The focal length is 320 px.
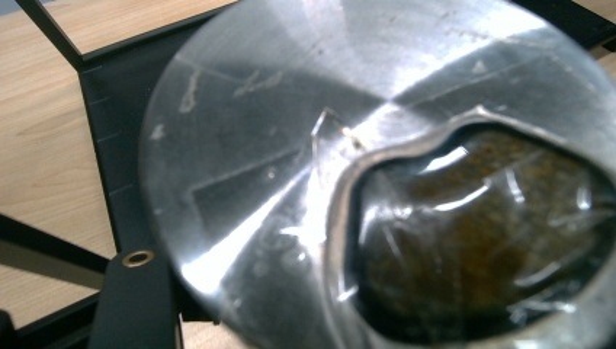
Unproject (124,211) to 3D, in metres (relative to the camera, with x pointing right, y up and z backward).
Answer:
(-0.098, -0.020, -0.167)

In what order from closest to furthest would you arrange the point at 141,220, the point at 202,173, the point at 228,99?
the point at 202,173, the point at 228,99, the point at 141,220

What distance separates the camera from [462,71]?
16.7 centimetres

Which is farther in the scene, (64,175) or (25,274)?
(64,175)

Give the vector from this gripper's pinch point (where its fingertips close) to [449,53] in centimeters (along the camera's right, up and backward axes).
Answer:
(6.7, 7.3, -5.6)

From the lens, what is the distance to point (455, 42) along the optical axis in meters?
0.171

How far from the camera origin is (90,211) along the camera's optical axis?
17.4cm

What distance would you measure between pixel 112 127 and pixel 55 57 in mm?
113

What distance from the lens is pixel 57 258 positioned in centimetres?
10.7

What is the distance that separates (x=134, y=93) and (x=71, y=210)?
8.9cm

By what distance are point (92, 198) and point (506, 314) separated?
202mm

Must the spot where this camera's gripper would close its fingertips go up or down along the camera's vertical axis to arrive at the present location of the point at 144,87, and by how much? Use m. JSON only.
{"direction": "up", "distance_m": 0.069}

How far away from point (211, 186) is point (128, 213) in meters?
0.086

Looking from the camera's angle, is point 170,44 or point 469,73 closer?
point 469,73

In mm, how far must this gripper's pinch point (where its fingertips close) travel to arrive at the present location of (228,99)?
66

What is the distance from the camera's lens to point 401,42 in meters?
0.169

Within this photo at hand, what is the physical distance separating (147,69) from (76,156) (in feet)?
0.264

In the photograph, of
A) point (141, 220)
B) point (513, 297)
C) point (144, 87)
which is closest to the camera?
point (513, 297)

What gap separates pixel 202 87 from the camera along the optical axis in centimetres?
14.0

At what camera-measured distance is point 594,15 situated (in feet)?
0.774

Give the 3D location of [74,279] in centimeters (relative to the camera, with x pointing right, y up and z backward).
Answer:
(-7.2, -3.2, -9.7)

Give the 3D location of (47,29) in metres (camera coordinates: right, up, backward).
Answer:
(-0.177, 0.098, -0.212)

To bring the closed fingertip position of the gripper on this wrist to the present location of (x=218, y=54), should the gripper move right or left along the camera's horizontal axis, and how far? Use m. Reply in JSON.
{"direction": "left", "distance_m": 0.052}

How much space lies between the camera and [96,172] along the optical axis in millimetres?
190

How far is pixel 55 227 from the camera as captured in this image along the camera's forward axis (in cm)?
16.9

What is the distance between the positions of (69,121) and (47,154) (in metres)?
0.029

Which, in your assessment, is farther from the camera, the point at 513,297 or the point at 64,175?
the point at 64,175
